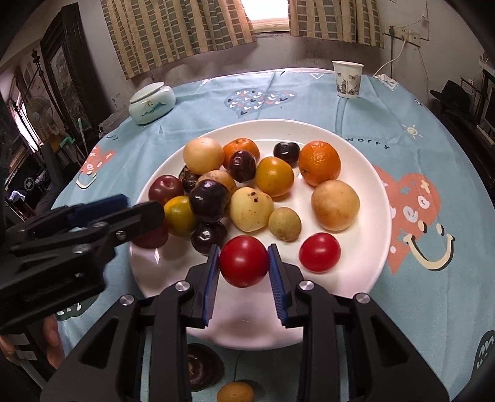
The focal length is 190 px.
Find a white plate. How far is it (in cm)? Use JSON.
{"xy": [365, 161], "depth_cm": 16.6}
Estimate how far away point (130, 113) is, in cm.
41.5
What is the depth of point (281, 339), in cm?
9.3
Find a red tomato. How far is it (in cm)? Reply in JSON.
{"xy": [244, 261], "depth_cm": 10.1}
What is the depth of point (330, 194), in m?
0.15
